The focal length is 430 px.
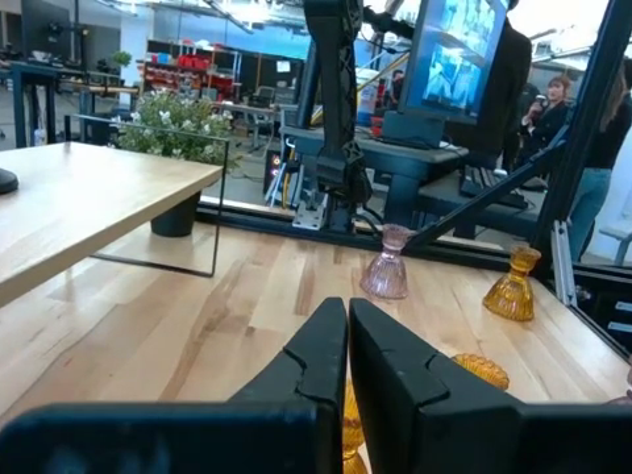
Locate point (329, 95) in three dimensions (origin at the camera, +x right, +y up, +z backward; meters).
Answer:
(0.021, 0.215, -0.650)

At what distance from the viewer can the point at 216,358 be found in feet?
1.288

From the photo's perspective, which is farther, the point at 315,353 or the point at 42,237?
the point at 42,237

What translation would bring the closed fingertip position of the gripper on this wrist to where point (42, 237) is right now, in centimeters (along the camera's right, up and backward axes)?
(-17.6, 2.0, -14.7)

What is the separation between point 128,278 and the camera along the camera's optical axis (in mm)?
494

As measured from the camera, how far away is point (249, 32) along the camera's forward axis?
136.89 inches

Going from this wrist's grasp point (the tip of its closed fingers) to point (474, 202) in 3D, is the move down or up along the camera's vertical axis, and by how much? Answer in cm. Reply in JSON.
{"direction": "up", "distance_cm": 8.0}

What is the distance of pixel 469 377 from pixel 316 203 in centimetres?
73.3

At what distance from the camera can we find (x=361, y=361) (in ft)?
0.293

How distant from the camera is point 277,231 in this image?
0.727 meters

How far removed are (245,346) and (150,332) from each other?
94 millimetres

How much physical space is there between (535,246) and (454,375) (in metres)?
0.786

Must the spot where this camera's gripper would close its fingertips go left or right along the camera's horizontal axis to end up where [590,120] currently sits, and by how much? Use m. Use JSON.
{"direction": "right", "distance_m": 0.416}

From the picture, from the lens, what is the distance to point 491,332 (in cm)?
53.6

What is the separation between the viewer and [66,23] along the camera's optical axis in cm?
356.6

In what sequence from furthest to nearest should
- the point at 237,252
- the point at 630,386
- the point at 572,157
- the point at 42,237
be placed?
the point at 572,157 > the point at 237,252 > the point at 630,386 > the point at 42,237

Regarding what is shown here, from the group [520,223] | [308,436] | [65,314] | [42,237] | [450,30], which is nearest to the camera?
[308,436]

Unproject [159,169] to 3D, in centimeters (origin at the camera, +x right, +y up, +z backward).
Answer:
(-17.8, 7.7, -48.2)

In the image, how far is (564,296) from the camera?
26.77 inches

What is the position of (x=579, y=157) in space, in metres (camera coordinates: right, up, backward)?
(0.422, 0.128, -0.686)

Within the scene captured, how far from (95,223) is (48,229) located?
0.098 feet

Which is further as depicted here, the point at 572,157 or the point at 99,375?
the point at 572,157

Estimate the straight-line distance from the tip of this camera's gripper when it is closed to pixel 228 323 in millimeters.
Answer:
359

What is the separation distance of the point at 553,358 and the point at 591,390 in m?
0.052

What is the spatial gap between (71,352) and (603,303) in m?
0.885

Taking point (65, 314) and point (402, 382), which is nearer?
point (402, 382)

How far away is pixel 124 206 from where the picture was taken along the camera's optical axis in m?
0.335
